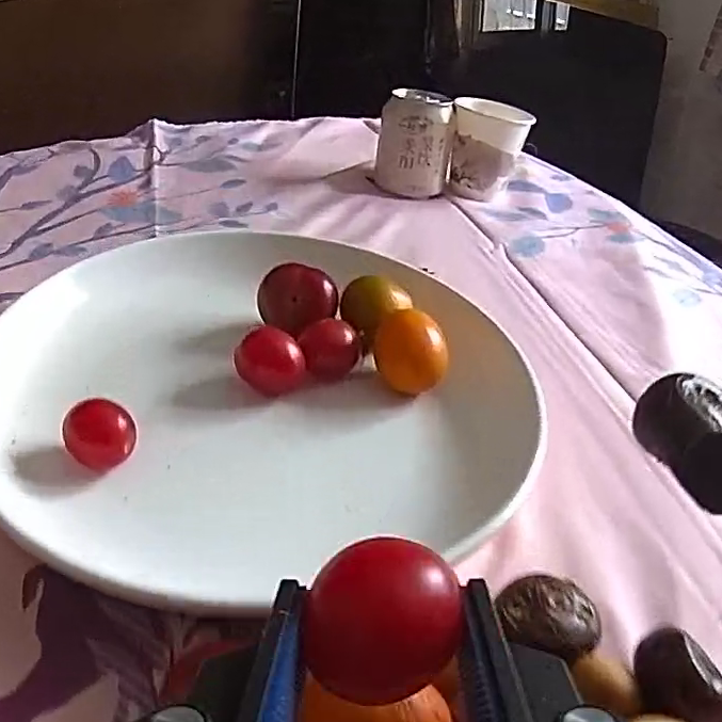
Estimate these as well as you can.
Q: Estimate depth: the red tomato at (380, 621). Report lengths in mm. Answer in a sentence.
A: Measured from the camera, the red tomato at (380, 621) is 105 mm away.
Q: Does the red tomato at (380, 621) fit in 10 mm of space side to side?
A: No
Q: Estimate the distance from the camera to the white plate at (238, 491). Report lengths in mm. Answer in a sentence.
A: Looking through the camera, the white plate at (238, 491) is about 258 mm away.
